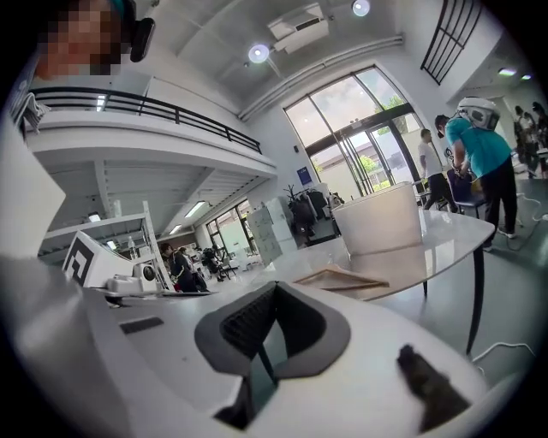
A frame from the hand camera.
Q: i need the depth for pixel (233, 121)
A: Its depth is about 11.0 ft.
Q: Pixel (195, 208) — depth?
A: 11.2 ft.
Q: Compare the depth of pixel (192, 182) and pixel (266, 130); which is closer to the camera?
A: That would be pixel (192, 182).
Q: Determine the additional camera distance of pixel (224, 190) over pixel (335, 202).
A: Roughly 3.7 ft farther from the camera.
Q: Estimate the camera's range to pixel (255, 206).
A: Pixel (255, 206) sits about 14.6 ft away.
